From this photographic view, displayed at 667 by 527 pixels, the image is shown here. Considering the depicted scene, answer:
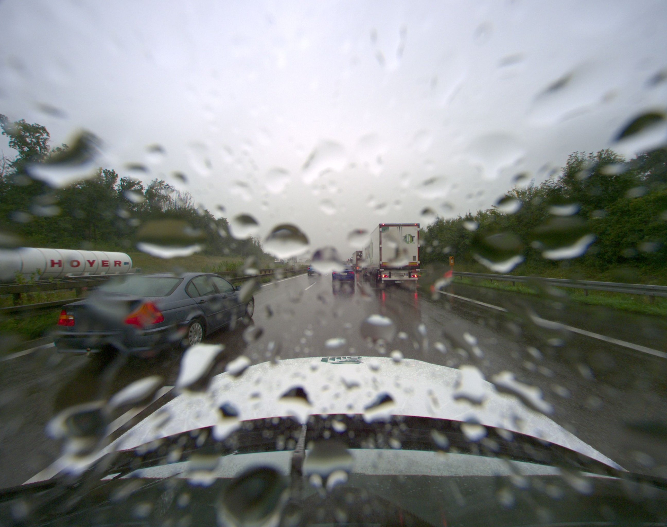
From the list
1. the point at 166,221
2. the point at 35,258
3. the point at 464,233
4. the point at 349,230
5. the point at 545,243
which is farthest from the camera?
the point at 166,221

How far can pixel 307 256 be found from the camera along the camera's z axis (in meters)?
42.3

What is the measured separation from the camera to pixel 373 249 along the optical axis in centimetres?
1611

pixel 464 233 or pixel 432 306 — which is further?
pixel 464 233

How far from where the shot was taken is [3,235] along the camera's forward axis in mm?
34814

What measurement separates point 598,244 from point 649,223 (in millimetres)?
2864

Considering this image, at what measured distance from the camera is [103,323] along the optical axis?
10.9ft

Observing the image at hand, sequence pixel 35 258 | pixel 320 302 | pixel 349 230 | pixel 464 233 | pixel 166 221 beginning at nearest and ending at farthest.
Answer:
pixel 320 302 < pixel 35 258 < pixel 464 233 < pixel 349 230 < pixel 166 221

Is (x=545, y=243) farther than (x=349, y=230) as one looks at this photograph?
No

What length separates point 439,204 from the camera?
50.0 feet

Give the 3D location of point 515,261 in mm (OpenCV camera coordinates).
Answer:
(13629, -51, 19197)

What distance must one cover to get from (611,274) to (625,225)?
2357 mm

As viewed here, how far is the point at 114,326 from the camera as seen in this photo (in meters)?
3.34

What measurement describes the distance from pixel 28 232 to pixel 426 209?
58.4 metres

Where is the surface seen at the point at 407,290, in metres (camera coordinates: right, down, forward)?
(10.96, 4.46, 39.57)

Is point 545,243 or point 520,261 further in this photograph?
point 520,261

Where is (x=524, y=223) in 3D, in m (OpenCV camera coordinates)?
(13.48, -2.77, 18.03)

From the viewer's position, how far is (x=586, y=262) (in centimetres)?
1290

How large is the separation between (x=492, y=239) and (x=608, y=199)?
6694 millimetres

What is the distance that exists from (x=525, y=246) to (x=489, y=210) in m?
6.33

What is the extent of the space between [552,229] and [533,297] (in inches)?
290

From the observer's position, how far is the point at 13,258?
14966 mm

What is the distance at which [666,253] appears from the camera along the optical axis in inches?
387
